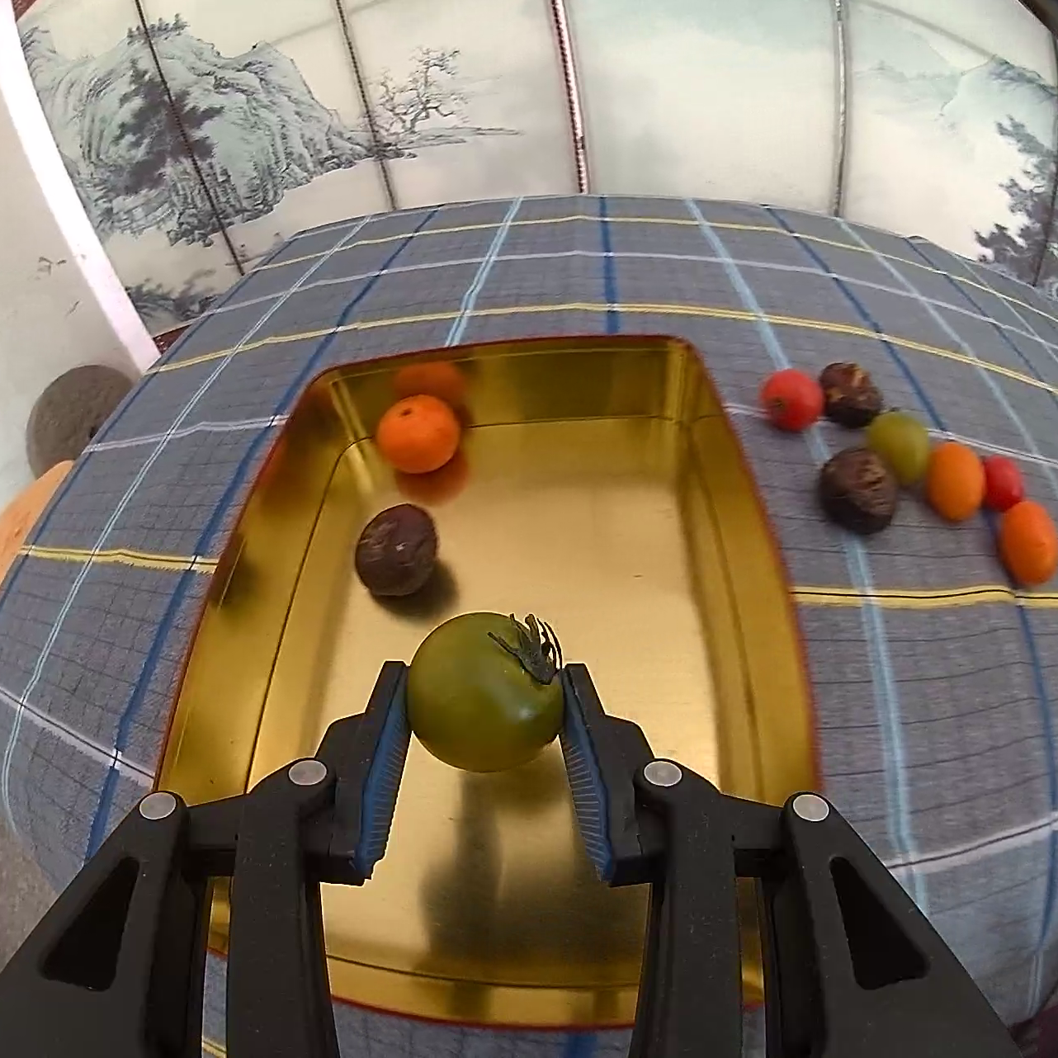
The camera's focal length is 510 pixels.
If the arm must stay on the far side of the dark wrinkled fruit @ column 857, row 489 from the orange fruit @ column 418, row 437, which side of the dark wrinkled fruit @ column 857, row 489 should it be on, right or left?
right
With the origin at the dark brown fruit @ column 399, row 541 and x increasing to the left in the image, is the dark wrinkled fruit @ column 857, row 489's x coordinate negative or positive?
negative
Lowering the maximum range of a depth filter until one of the green tomato @ column 477, row 709 or the dark brown fruit @ column 399, row 541 is dropped, which goes first?
the dark brown fruit
